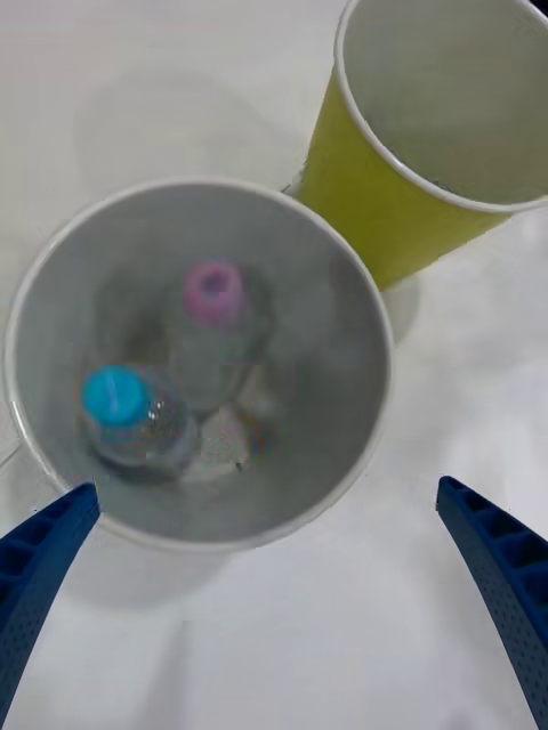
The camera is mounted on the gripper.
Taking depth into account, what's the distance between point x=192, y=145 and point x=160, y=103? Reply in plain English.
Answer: That's roughly 63 mm.
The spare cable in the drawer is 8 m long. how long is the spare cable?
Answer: 8 m.
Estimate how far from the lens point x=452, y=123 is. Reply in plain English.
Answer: Somewhere near 419 mm.
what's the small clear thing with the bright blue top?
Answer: A small bottle.
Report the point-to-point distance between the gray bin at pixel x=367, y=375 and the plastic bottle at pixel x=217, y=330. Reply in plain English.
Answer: About 99 mm apart.
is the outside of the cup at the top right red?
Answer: No, it's yellow-green.
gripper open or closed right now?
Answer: Open.
